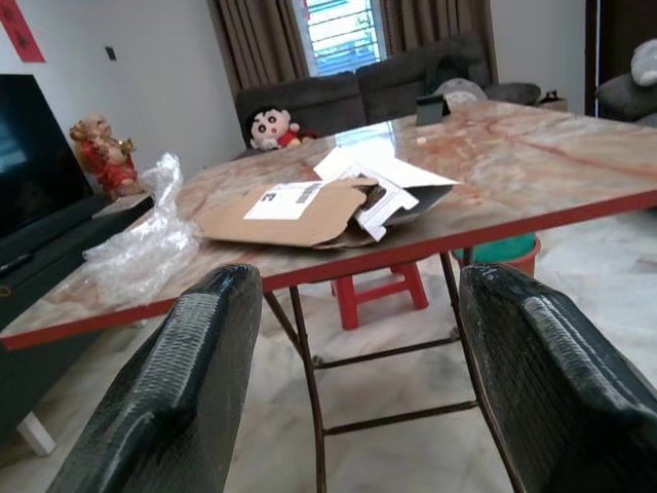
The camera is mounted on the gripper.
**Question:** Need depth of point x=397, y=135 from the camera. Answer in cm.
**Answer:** 97.4 cm

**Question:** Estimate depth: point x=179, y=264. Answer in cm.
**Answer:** 51.4 cm

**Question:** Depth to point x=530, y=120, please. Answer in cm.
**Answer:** 80.4 cm

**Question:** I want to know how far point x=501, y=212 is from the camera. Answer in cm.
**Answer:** 45.1 cm

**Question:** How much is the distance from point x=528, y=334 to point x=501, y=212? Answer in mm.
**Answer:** 415 mm

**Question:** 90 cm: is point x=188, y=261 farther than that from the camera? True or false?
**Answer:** False

